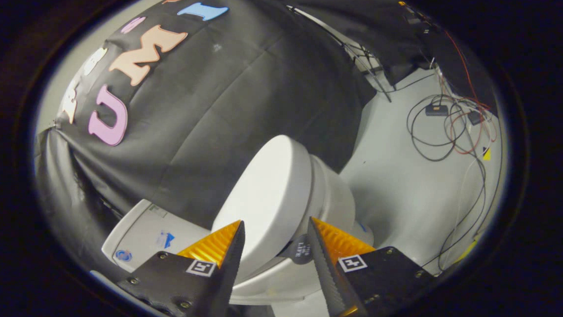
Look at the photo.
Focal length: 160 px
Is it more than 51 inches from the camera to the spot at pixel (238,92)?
No

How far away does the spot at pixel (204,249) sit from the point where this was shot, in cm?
I'd say 8.3 centimeters.

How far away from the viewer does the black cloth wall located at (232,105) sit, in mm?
About 571 millimeters from the camera.

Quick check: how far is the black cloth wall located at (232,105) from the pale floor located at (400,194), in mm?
It comes to 751 millimeters.

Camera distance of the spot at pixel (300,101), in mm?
Around 639 millimeters.

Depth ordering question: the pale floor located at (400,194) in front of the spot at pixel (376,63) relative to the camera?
Yes

